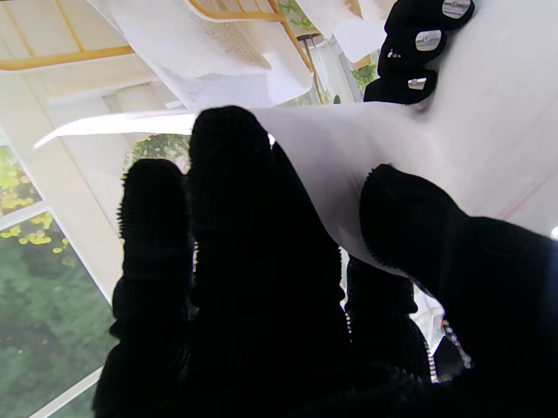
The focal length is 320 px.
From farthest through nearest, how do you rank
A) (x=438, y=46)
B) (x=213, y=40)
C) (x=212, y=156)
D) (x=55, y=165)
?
(x=213, y=40), (x=55, y=165), (x=438, y=46), (x=212, y=156)

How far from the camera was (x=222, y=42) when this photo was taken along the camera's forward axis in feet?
1.744

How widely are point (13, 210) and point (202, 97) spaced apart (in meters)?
0.287

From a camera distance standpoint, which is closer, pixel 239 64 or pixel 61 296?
pixel 61 296

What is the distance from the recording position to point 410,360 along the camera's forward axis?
0.326ft

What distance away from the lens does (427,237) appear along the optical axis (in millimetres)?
72

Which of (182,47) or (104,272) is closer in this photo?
(104,272)

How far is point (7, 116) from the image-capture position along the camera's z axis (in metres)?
0.341

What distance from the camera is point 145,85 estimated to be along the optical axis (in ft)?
1.441

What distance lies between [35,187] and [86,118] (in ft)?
0.328

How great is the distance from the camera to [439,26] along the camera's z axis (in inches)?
6.60

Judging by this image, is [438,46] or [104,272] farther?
[104,272]

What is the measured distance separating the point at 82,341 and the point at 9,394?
83 millimetres

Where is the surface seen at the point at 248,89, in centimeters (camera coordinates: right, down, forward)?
(-5.3, -21.2, 55.7)

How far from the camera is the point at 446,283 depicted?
66mm

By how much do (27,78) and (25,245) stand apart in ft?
0.615

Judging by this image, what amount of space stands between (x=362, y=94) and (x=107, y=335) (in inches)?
31.34

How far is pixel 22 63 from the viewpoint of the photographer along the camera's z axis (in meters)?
0.350

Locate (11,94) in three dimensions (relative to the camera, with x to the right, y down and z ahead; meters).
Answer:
(-0.292, -0.125, 0.343)

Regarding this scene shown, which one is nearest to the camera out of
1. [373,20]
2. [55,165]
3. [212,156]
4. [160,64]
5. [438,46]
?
[212,156]

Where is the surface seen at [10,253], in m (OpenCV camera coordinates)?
(-0.294, 0.049, 0.347)

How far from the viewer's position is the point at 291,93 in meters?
0.639

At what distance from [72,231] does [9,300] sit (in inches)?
3.73
